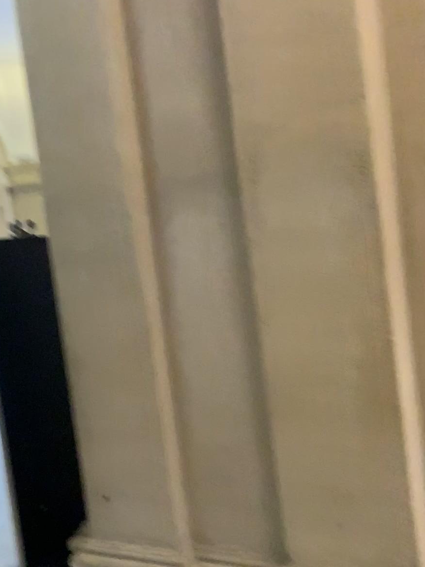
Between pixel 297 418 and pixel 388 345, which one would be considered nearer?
pixel 388 345

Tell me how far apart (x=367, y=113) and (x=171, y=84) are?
0.91 meters

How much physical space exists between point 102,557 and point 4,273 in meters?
1.58

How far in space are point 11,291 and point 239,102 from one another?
1790mm

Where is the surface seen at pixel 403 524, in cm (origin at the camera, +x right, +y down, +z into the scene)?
(69, 87, 276)

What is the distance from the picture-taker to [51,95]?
3.47 meters

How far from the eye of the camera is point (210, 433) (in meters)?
3.29

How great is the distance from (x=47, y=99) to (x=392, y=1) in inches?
60.5

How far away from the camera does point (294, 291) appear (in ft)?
9.58

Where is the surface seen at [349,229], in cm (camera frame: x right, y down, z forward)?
(48, -19, 276)

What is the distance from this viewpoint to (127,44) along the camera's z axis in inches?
132

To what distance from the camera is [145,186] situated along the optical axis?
3357 millimetres

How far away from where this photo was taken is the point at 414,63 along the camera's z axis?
2770 millimetres

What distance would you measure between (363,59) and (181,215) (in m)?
0.97

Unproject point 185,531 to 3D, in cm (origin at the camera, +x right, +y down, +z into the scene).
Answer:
(-12, 111, 339)

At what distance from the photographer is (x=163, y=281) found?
11.0 feet

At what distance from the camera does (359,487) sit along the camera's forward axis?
2.84m

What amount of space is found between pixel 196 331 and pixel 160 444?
1.75ft

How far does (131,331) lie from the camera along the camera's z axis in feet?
11.1
